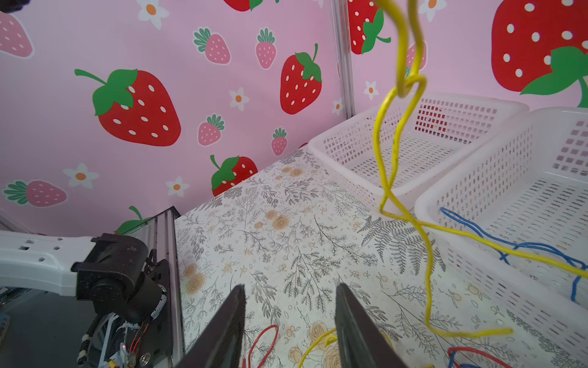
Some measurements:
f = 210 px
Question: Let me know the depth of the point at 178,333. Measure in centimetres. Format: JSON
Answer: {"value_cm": 33.7}

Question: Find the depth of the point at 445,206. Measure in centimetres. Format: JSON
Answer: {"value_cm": 29.1}

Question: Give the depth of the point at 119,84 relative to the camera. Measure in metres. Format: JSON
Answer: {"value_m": 0.482}

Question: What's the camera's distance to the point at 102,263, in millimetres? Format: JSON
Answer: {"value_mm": 293}

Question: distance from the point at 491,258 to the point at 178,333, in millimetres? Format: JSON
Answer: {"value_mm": 436}

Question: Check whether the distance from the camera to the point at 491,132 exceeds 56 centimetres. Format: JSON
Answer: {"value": false}

